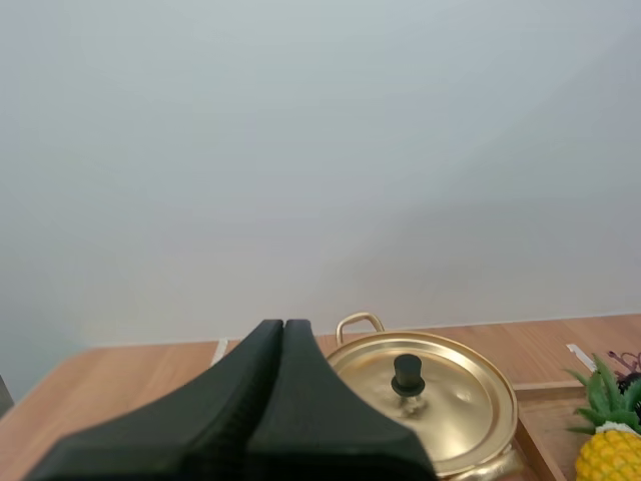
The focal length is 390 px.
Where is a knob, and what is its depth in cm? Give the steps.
Pixel: (406, 372)
Endpoints: (407, 354), (407, 397)
Size in pixels = 397 - 354 = 43 px
Actual size ≈ 3.4 cm
Distance from the camera = focal length * actual size / size in pixels = 390 * 3.4 / 43 = 30.8 cm
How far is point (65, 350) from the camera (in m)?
0.550
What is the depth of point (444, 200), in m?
0.478
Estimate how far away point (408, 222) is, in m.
0.488
